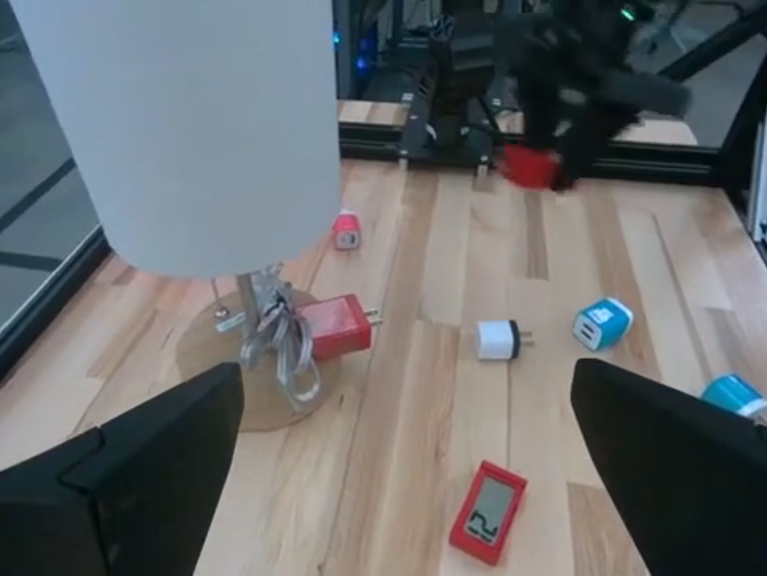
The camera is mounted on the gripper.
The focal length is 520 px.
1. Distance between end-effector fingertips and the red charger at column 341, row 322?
The fingertips are 0.321 metres from the red charger at column 341, row 322.
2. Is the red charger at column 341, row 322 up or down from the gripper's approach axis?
In the gripper frame, the vertical direction toward the red charger at column 341, row 322 is down.
